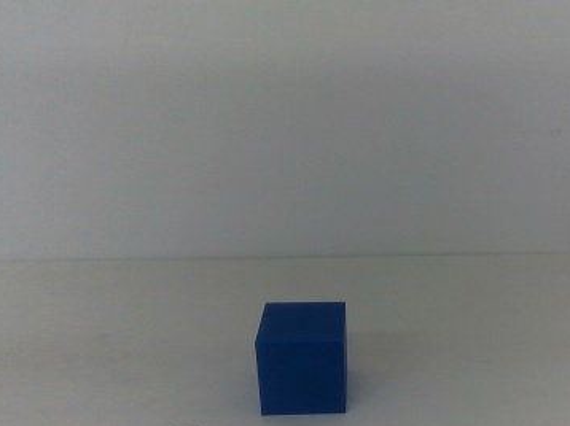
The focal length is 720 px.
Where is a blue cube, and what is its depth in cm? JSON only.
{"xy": [300, 336], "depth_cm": 40.9}
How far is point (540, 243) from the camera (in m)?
0.66
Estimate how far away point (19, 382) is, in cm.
46.4
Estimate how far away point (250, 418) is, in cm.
42.5
